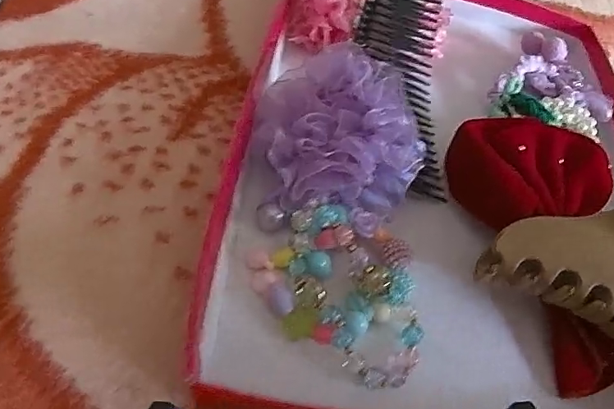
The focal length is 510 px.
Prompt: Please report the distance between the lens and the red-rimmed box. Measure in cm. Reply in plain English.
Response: Close to 19.5 centimetres.

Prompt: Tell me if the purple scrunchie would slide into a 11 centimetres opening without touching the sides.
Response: yes

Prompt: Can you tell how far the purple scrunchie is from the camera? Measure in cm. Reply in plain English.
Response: It's roughly 19.7 centimetres from the lens.

